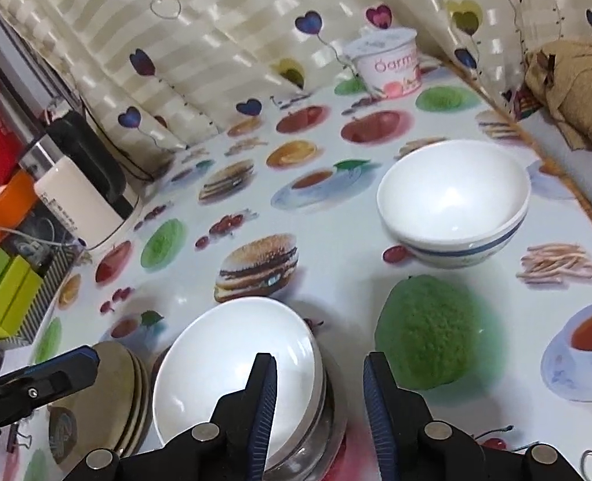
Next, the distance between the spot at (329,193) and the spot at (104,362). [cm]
30.3

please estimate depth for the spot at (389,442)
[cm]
7.2

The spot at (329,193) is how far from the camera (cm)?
38.9

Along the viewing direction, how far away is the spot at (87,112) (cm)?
59.9

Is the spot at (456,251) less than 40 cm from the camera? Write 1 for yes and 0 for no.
1

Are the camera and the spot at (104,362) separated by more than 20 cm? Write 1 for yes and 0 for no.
1

